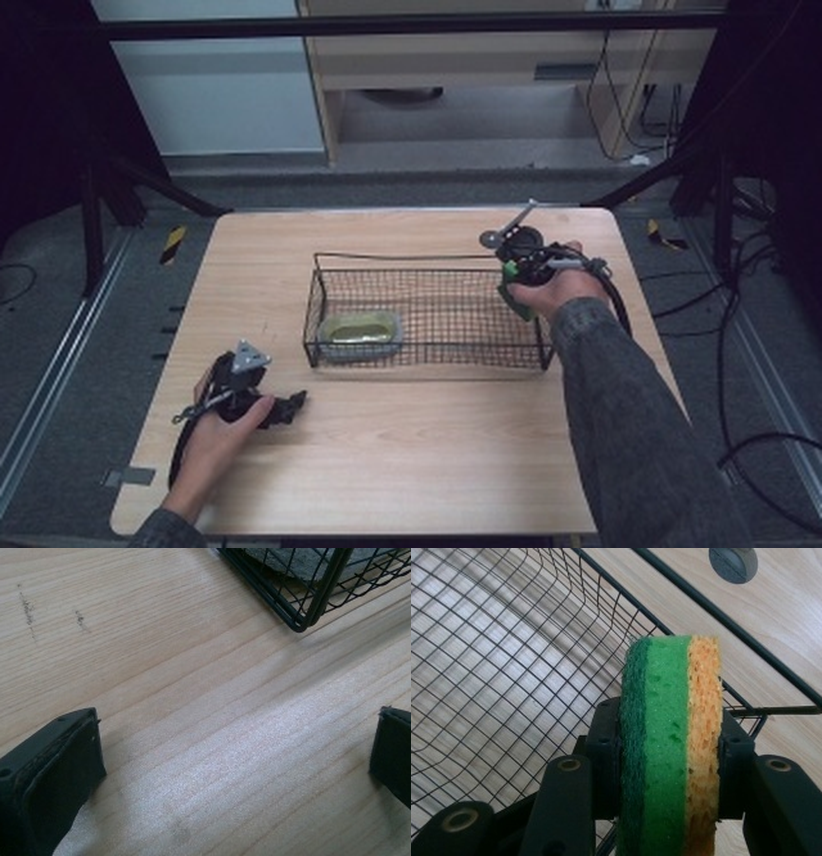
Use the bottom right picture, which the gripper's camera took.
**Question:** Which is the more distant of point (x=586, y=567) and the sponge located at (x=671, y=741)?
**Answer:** Point (x=586, y=567)

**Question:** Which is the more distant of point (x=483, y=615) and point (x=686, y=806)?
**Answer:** Point (x=483, y=615)

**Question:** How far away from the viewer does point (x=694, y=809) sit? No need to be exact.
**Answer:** About 7 centimetres

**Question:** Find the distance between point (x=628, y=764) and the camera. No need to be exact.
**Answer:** About 8 centimetres

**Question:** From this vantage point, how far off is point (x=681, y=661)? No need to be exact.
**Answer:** About 8 centimetres

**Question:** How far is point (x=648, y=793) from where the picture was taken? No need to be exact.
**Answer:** About 7 centimetres

